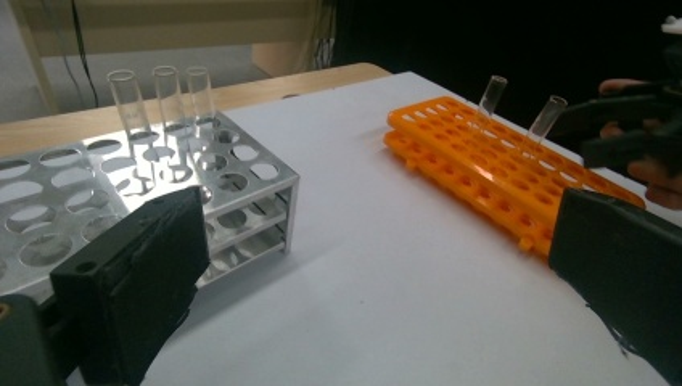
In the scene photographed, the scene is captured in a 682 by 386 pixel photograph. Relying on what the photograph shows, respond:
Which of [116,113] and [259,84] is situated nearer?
[116,113]

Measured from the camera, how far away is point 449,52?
1.216 meters

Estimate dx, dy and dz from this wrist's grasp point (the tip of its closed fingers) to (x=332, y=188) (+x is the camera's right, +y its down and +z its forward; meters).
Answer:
(-0.018, -0.006, 0.232)

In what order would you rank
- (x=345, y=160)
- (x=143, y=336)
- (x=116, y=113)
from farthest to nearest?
(x=116, y=113), (x=345, y=160), (x=143, y=336)

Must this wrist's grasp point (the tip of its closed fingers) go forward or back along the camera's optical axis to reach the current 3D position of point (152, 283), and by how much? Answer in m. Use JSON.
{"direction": "back", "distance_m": 0.044}

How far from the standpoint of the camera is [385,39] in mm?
1421

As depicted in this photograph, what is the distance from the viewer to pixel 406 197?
354 millimetres

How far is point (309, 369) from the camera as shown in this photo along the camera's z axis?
20.8 cm

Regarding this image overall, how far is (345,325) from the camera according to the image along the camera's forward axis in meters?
0.234

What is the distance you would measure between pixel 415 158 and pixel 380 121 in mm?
117

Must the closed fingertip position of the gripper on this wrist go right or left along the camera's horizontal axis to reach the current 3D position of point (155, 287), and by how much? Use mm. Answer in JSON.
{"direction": "left", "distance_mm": 46}

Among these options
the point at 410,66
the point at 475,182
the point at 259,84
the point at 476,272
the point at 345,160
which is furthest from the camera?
the point at 410,66

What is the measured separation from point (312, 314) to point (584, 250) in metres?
0.185

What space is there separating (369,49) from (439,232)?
129.6 centimetres

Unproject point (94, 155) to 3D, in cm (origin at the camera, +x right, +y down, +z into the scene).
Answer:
(-14.9, -2.3, 20.9)

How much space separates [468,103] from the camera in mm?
564

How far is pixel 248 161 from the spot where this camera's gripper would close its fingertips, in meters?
0.140

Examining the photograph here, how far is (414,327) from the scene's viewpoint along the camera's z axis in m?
0.241

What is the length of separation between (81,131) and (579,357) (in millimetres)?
507

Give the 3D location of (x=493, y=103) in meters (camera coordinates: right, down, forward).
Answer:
(0.147, -0.086, 0.336)

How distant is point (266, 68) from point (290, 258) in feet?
7.021

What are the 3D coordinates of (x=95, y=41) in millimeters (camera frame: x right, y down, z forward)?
(-891, -553, 1259)

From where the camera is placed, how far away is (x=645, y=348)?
0.068 m

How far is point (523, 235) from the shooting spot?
1.020ft

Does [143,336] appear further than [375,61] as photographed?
No

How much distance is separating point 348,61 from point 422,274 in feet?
4.479

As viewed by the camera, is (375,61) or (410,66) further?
(375,61)
